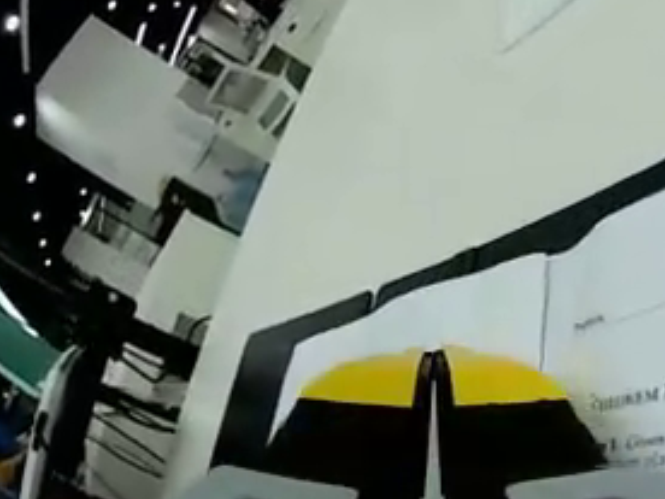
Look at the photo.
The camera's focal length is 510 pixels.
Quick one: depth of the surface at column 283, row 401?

Approximately 0.25m

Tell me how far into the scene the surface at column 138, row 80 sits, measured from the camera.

Approximately 4.22m

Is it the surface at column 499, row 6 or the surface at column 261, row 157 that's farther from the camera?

The surface at column 261, row 157

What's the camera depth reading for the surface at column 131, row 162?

Approximately 4.14m

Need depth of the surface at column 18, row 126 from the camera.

Approximately 4.26m

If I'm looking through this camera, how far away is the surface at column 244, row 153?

Approximately 3.93m

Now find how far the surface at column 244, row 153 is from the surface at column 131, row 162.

Approximately 1.08m

